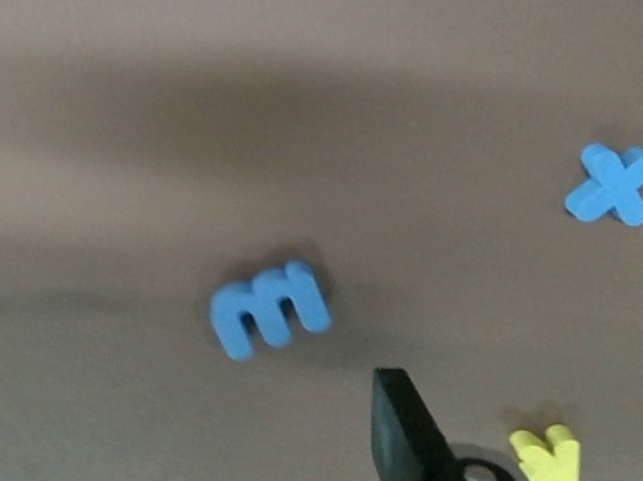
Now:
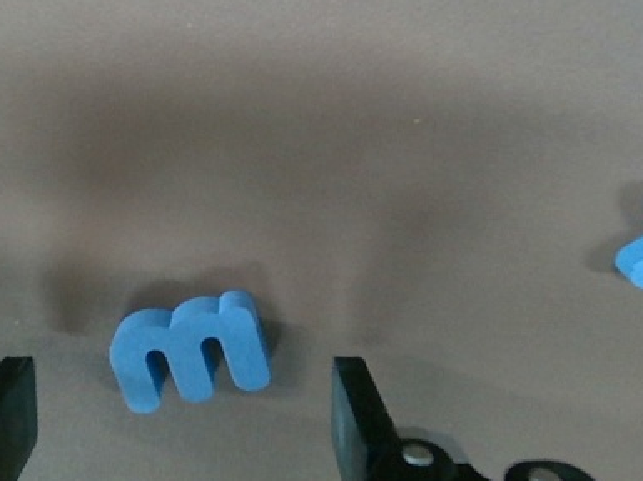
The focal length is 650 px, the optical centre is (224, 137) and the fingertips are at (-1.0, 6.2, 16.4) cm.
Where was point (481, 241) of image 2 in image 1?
[469, 201]
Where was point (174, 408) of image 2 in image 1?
[264, 353]
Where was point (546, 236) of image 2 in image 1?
[514, 192]
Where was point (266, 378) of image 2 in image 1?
[328, 321]
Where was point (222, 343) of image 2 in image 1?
[293, 300]
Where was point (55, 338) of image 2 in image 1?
[167, 311]
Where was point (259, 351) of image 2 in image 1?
[321, 303]
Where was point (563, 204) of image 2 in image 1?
[523, 168]
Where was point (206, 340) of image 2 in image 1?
[281, 299]
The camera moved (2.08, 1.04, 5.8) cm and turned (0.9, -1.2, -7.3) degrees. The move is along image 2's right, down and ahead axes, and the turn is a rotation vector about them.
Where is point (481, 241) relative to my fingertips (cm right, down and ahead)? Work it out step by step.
Match in image 1: (469, 201)
Lens distortion: small
Without the rotation = (469, 201) rotated by (-0.9, 1.2, 7.3) degrees = (474, 244)
Parallax in x = 474 - 481 = -7 px, too small to triangulate
Depth by eye ≈ 15.2 cm
Right of the camera = (x - centre x) × depth / focal length = (481 - 224) × 15.2 / 650 = 6.0 cm
Down from the camera = (y - centre y) × depth / focal length = (241 - 137) × 15.2 / 650 = 2.4 cm
From the fingertips = (right, down, depth) - fingertips = (6.0, 2.4, 15.2) - (-1.0, 6.2, 16.4) = (7.0, -3.8, -1.2) cm
Between the fingers? no
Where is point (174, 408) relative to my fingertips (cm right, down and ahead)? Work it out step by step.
Match in image 1: (264, 353)
Lens distortion: small
Without the rotation = (264, 353) rotated by (-0.9, 1.2, 7.3) degrees = (249, 369)
Parallax in x = 249 - 174 = 75 px
Pixels from centre = 249 - 224 = 25 px
Depth = (focal length × move right - pixels from centre × move ahead) / parallax = (650 × 2.08 - 25 × 5.8) / 75 = (1352 - 145) / 75 = 1207 / 75 = 16.1 cm
Right of the camera = (x - centre x) × depth / focal length = (174 - 224) × 16.1 / 650 = -1.2 cm
Down from the camera = (y - centre y) × depth / focal length = (408 - 137) × 16.1 / 650 = 6.7 cm
From the fingertips = (right, down, depth) - fingertips = (-1.2, 6.7, 16.1) - (-1.0, 6.2, 16.4) = (-0.2, 0.5, -0.3) cm
Between the fingers? yes
